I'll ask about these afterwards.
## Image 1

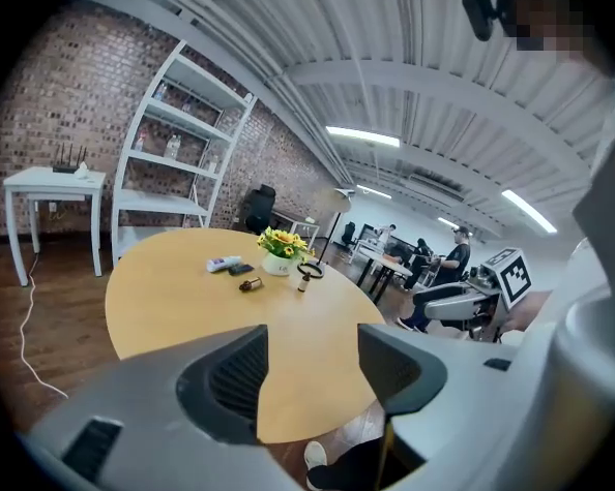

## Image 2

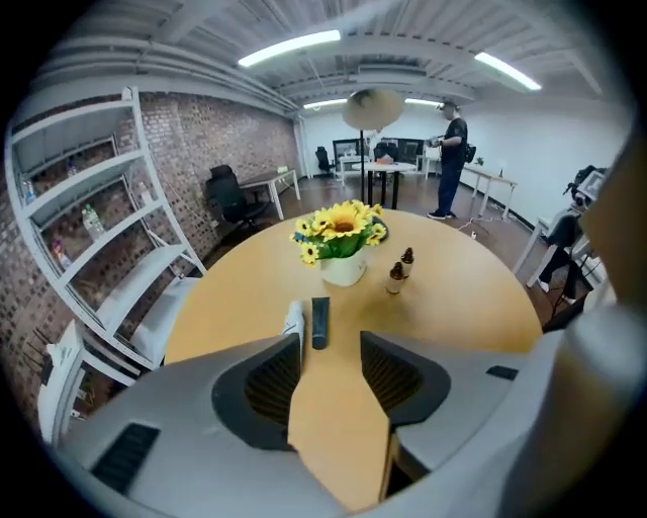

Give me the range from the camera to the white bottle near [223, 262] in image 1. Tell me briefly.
Around 49 centimetres.
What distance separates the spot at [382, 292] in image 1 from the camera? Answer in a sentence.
Its depth is about 241 centimetres.
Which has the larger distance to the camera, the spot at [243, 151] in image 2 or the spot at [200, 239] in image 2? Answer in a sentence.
My answer is the spot at [243, 151] in image 2.
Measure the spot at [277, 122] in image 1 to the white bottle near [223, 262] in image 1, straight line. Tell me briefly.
~299 centimetres
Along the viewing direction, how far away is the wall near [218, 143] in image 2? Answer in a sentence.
It's roughly 183 centimetres from the lens.
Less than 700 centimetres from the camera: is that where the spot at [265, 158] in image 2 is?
Yes.
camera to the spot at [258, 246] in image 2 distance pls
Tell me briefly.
Around 55 centimetres.
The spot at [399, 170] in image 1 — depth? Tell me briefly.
Close to 358 centimetres.
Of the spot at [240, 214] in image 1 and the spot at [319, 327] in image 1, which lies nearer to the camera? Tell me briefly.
The spot at [319, 327] in image 1, it seems.
